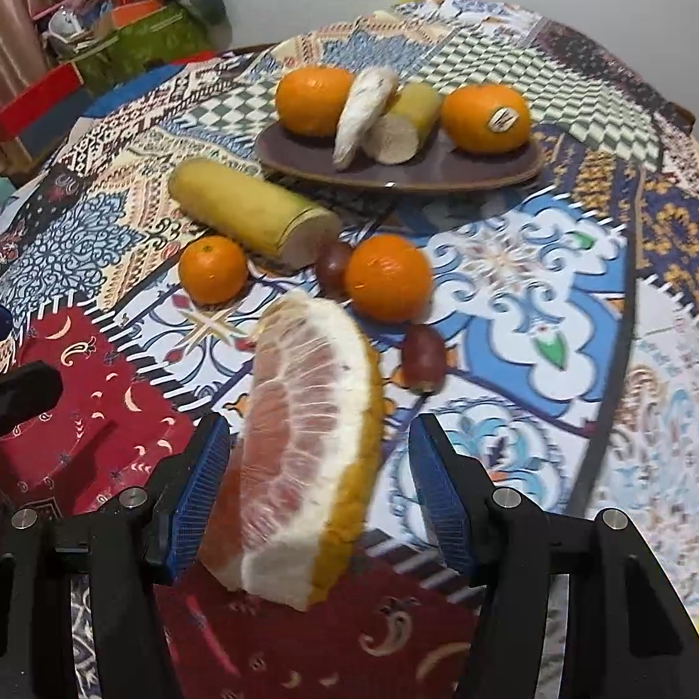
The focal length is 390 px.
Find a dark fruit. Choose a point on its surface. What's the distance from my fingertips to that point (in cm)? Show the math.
Where the fingertips would meet: pixel (319, 436), depth ≈ 12.9 cm
Dark fruit: pixel (423, 352), depth ≈ 13.4 cm
Ahead = object depth − fingertip depth = 13.4 − 12.9 = 0.5 cm
Right of the fingertips ≈ 3.7 cm
Down from the fingertips ≈ -2.8 cm
Total distance = √(ahead² + right² + down²) = √(0.5² + 3.7² + (-2.8)²) = 4.7 cm
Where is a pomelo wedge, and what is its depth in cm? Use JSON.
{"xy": [287, 517], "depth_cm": 9.9}
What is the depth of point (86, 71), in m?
1.139
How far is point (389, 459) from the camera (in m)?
0.124
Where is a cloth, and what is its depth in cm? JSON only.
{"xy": [605, 307], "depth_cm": 14.0}
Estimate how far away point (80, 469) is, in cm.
12.7
